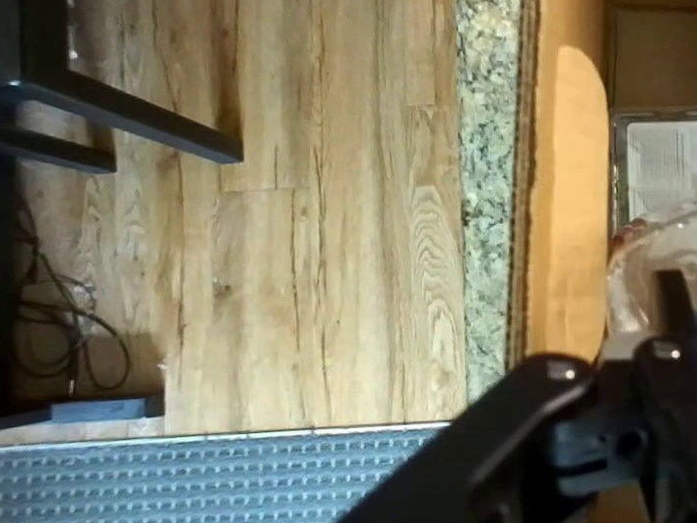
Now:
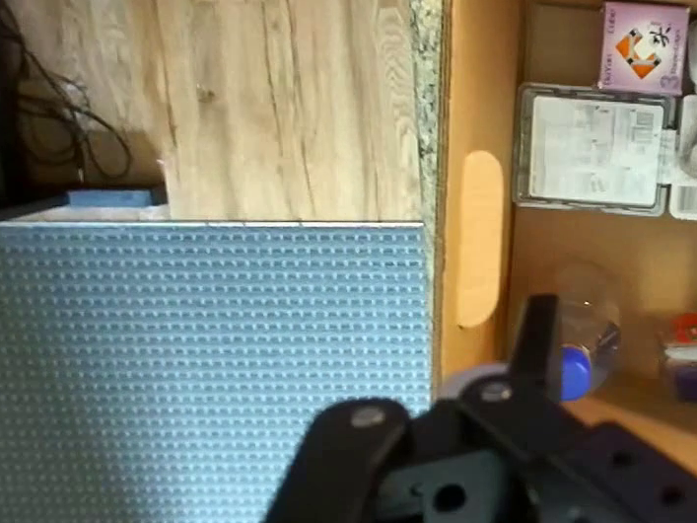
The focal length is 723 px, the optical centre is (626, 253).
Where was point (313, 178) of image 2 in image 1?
[331, 375]
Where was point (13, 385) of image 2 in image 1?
out of view
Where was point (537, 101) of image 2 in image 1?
[633, 130]
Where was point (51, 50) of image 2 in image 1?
[65, 251]
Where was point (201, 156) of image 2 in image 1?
[209, 357]
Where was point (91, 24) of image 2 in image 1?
[112, 222]
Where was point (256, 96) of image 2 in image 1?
[277, 287]
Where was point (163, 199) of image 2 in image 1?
[158, 410]
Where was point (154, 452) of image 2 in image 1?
out of view
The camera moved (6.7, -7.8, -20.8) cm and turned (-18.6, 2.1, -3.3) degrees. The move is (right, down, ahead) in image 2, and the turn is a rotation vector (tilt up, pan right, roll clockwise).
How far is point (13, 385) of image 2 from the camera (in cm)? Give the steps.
In image 1: out of view, so can't triangulate
Depth by eye ≈ 157.1 cm
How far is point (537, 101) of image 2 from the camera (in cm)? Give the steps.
In image 1: (633, 130)
Lens distortion: small
Without the rotation = (633, 130) rotated by (18.6, -2.1, 3.3) degrees = (621, -136)
Shift in y = -136 - 101 = -237 px
Pixels from centre = -136 - 253 = -389 px
Depth = (focal length * move down - pixels from centre * move ahead) / shift = (723 * (-7.8) - (-389) * (-20.8)) / (-237) = (-5639.4 - 8091.2) / (-237) = -13730.6 / (-237) = 57.9 cm
